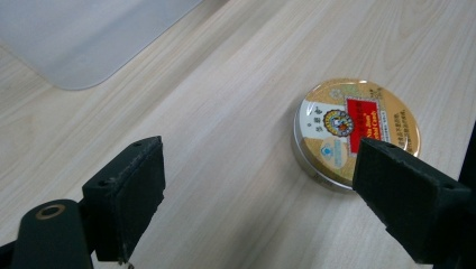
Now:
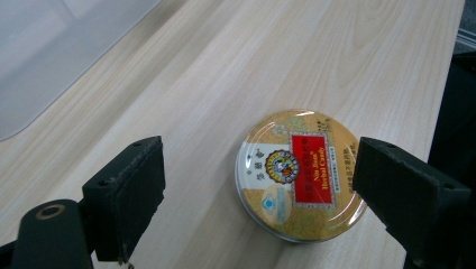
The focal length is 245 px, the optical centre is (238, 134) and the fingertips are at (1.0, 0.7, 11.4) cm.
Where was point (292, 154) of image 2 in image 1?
[347, 114]
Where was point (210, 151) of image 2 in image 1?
[266, 112]
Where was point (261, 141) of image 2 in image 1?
[319, 101]
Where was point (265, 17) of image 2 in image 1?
[316, 4]
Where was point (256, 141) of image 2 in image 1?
[315, 100]
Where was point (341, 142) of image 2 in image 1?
[392, 108]
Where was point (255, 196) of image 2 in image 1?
[315, 144]
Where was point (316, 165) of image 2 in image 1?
[368, 124]
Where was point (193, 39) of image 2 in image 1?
[251, 19]
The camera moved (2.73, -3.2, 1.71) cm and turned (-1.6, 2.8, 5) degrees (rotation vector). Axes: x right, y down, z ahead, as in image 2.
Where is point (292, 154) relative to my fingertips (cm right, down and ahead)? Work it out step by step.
Match in image 1: (347, 114)
Lens distortion: small
Corrected for the turn = (347, 114) rotated by (1.6, -2.8, -5) degrees = (331, 99)
Disparity in y = 99 - 154 = -55 px
Pixels from centre = 99 - 134 = -35 px
Depth = (focal length · move down - pixels from centre · move ahead) / disparity = (245 · (-3.2) - (-35) · 1.71) / (-55) = (-784 - (-59.85)) / (-55) = -724.15 / (-55) = 13.2 cm
Right of the camera = (x - centre x) · depth / focal length = (292 - 238) · 13.2 / 245 = 2.9 cm
Down from the camera = (y - centre y) · depth / focal length = (154 - 134) · 13.2 / 245 = 1.1 cm
Offset = (right, down, depth) - fingertips = (2.9, 1.1, 13.2) - (1.0, 0.7, 11.4) = (1.9, 0.4, 1.8) cm
Would closing now pinch that exact spot? no
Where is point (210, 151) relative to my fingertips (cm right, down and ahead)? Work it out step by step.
Match in image 1: (266, 112)
Lens distortion: small
Corrected for the turn = (266, 112) rotated by (1.6, -2.8, -5) degrees = (252, 103)
Disparity in y = 103 - 151 = -48 px
Pixels from centre = 103 - 134 = -31 px
Depth = (focal length · move down - pixels from centre · move ahead) / disparity = (245 · (-3.2) - (-31) · 1.71) / (-48) = (-784 - (-53.01)) / (-48) = -730.99 / (-48) = 15.2 cm
Right of the camera = (x - centre x) · depth / focal length = (210 - 238) · 15.2 / 245 = -1.7 cm
Down from the camera = (y - centre y) · depth / focal length = (151 - 134) · 15.2 / 245 = 1.1 cm
Offset = (right, down, depth) - fingertips = (-1.7, 1.1, 15.2) - (1.0, 0.7, 11.4) = (-2.7, 0.4, 3.8) cm
Would closing now pinch that exact spot? no
